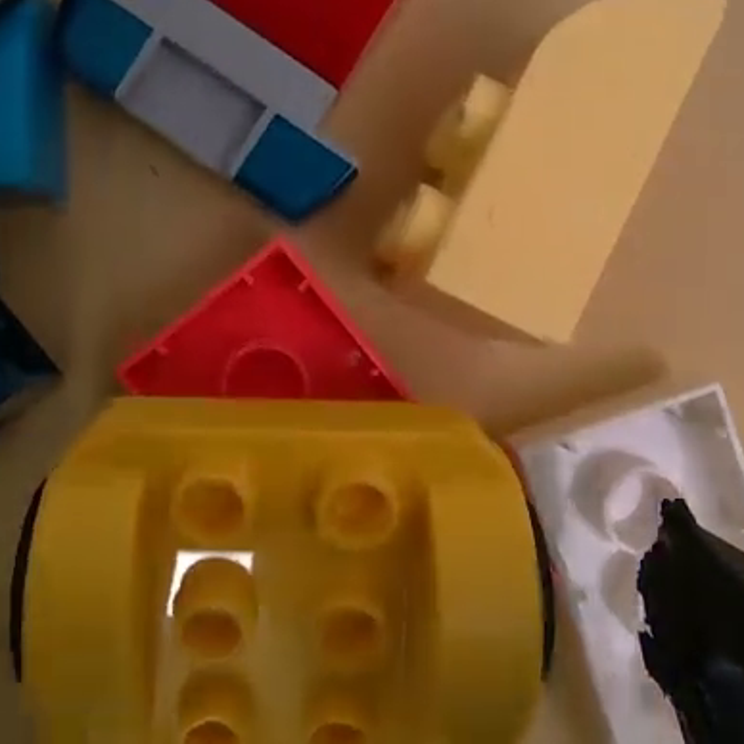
(1) What translation, sideways and vertical only, points the jaws at the yellow car at (277, 466)? A rough figure will do.
Solution: Left: 1 millimetre, up: 16 millimetres
